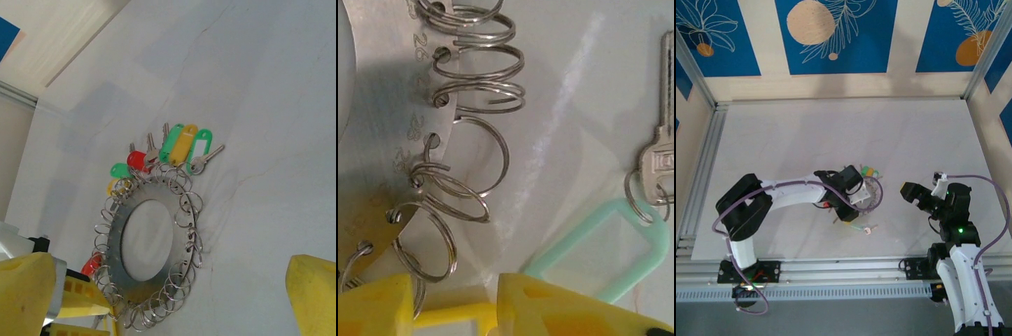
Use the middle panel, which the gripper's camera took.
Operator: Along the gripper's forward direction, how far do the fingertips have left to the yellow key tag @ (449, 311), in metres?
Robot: 0.012
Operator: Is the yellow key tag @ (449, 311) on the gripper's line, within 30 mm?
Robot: Yes.
